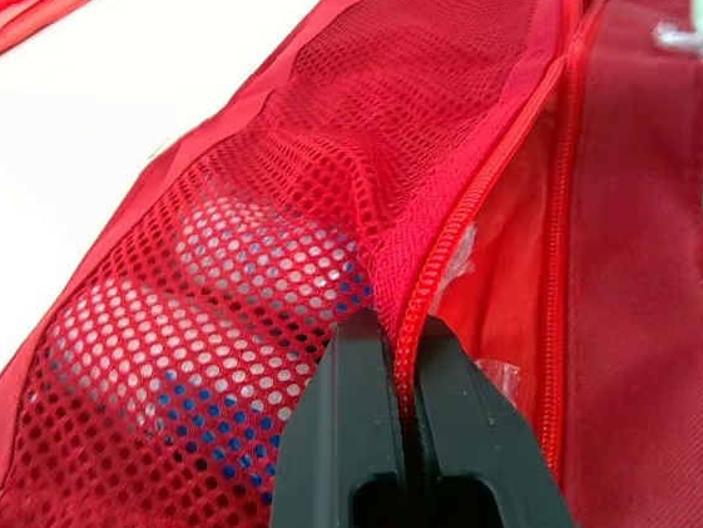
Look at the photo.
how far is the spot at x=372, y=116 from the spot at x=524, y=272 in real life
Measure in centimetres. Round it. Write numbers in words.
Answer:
seven centimetres
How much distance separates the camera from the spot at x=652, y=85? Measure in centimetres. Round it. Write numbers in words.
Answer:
sixteen centimetres
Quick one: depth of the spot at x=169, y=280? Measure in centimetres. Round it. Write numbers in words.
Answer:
twelve centimetres
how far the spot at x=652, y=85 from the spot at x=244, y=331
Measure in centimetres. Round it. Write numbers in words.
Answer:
fifteen centimetres
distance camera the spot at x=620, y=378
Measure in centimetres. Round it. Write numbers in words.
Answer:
ten centimetres
